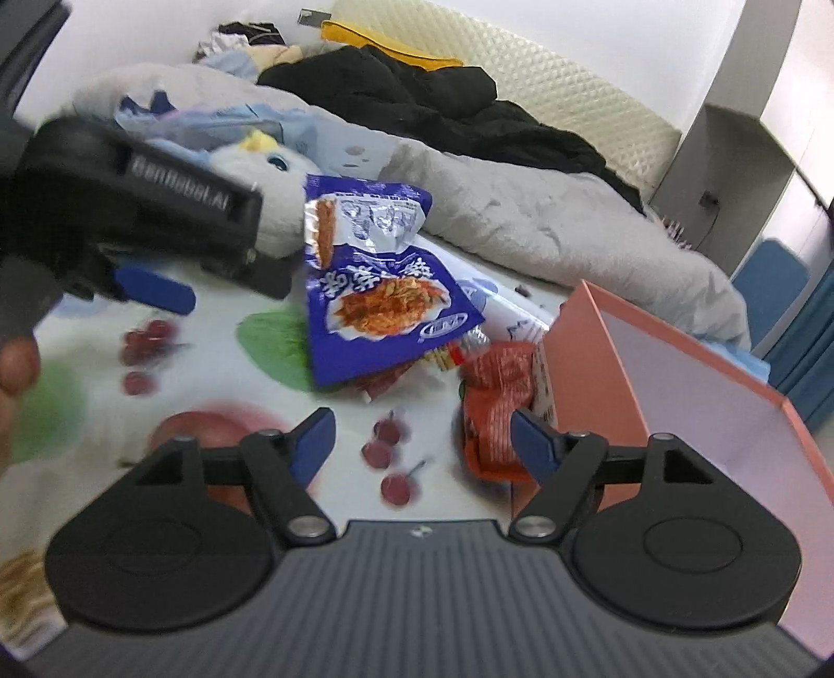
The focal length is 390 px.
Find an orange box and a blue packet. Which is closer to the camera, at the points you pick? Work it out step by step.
Orange box: at (618, 373), depth ≈ 18.0 cm
Blue packet: at (383, 302), depth ≈ 28.0 cm
Compare the depths: 18.0 < 28.0
Answer: orange box
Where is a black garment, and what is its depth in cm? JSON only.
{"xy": [485, 133], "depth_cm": 64.5}
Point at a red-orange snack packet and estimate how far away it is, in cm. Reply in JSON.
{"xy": [499, 377], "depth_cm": 29.4}
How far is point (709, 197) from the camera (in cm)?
162.1
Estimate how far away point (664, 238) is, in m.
0.697
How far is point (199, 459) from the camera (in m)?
0.073
